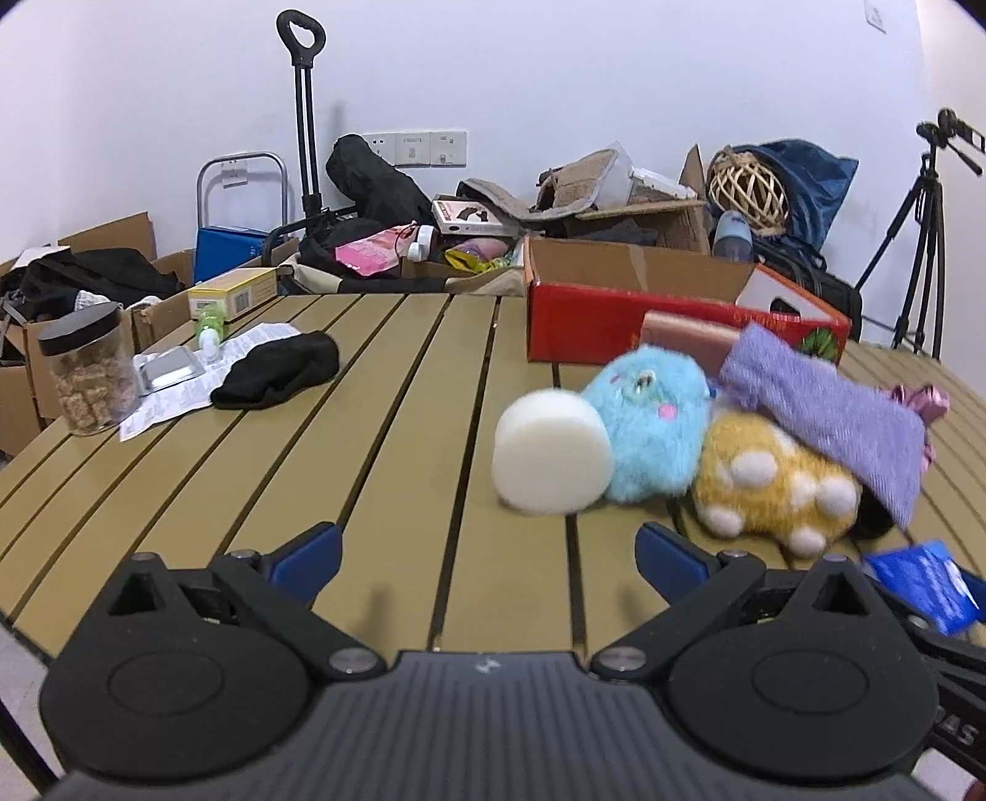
Query: If the light blue plush gets towed away from the middle of the image, which side goes last, right or left?
Result: left
Query: If I push the light blue plush from its left side, will it move toward the centre or away from the centre of the photo?
Result: away from the centre
